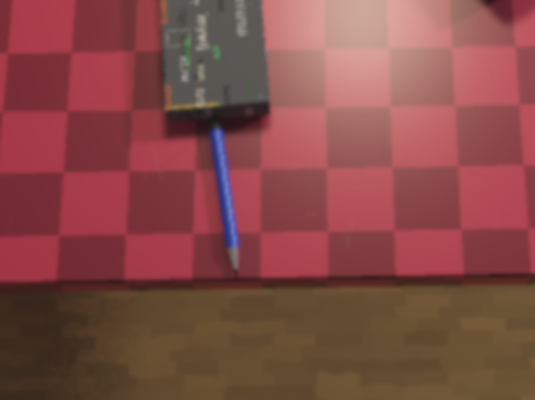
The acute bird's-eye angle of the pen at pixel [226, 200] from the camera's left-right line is 81°.
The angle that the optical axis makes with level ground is 72°.
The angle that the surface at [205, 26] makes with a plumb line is 90°.
